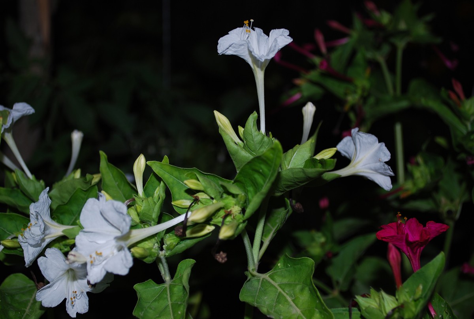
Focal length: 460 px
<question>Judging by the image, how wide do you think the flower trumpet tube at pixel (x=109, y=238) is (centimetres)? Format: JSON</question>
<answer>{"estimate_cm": 2.9}</answer>
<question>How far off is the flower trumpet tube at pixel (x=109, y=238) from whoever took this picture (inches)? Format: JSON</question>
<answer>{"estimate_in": 6.9}</answer>
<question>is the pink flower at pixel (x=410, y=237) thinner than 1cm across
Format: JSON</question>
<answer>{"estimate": false}</answer>
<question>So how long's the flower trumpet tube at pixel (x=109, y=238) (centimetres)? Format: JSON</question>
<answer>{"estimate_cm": 4.8}</answer>
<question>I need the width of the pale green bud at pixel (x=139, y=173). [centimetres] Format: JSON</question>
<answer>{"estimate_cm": 0.4}</answer>
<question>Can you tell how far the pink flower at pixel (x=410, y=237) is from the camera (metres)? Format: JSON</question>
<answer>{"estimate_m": 0.185}</answer>
